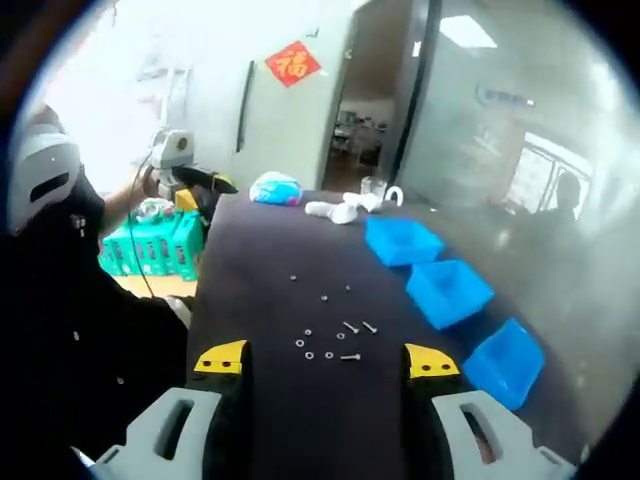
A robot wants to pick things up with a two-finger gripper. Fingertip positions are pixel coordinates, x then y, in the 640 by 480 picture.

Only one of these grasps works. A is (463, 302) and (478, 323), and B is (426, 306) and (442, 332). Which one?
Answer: A

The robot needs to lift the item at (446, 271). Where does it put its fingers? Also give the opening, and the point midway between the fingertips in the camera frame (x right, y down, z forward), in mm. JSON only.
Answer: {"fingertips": [[461, 304], [476, 324]], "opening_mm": 51, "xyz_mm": [253, 124, 317]}

